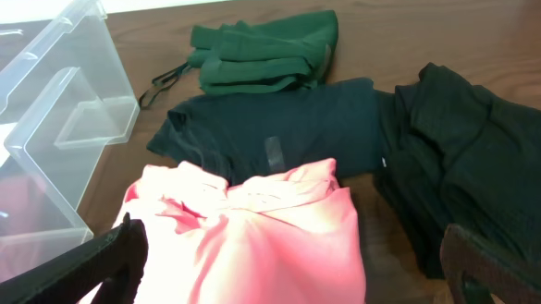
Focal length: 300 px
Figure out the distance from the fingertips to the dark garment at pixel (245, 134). around 17.7 centimeters
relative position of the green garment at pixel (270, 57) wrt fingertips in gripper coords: left: 2.4 centimeters, up: 1.8 centimeters, forward: 23.4 centimeters
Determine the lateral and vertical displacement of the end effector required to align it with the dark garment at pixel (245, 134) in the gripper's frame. left: 4.3 centimeters, down: 3.6 centimeters
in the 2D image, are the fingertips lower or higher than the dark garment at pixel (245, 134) lower
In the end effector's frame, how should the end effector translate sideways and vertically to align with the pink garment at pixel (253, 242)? left: 2.6 centimeters, down: 7.0 centimeters
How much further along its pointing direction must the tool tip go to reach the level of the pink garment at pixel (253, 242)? around 7.4 centimeters
